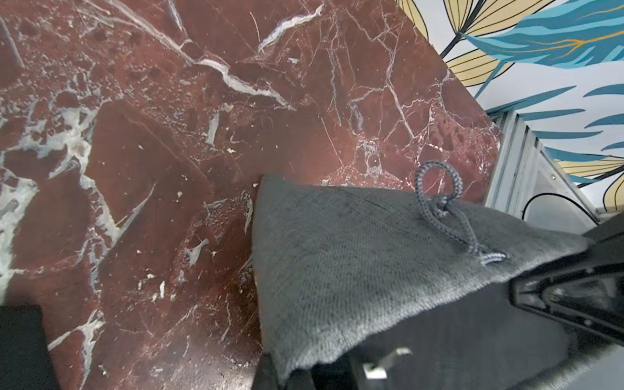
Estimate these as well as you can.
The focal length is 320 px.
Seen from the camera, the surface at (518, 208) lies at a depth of 56.1cm.
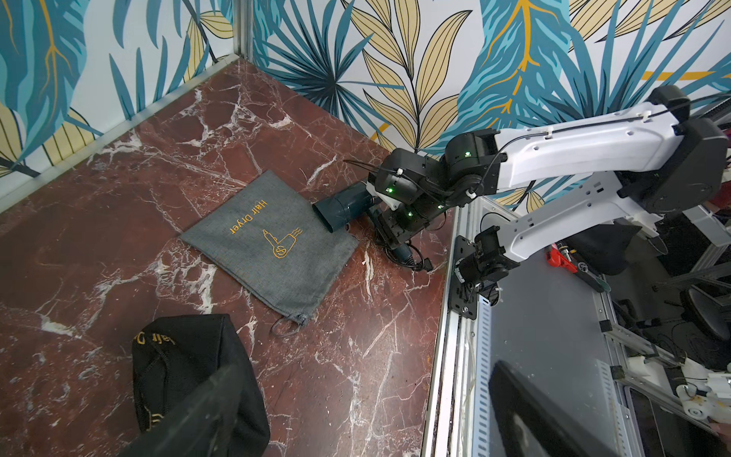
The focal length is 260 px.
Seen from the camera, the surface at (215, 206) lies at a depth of 48.0cm.
